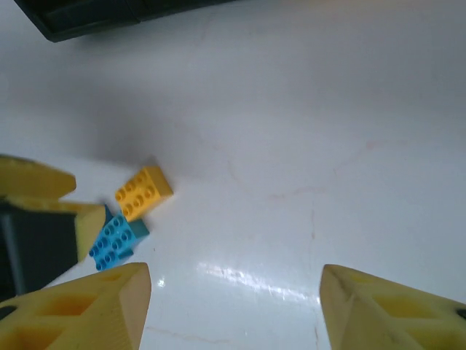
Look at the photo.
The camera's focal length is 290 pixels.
**Question:** If a grasp were aimed at the exact centre of this view, on which side of the yellow-orange lego at (148, 189) would the gripper close, left or right?
A. left B. right
**Answer:** B

**Question:** If each object's y is its pixel distance from the top edge of the image, which is nearer zero, the yellow-orange lego at (148, 189) or the blue lego at (115, 242)?
A. the blue lego B. the yellow-orange lego
**Answer:** B

**Question:** With y measured downward from the top of the image, whose center has the higher y number, the blue lego at (115, 242) or the yellow-orange lego at (148, 189)?
A. the blue lego B. the yellow-orange lego
**Answer:** A

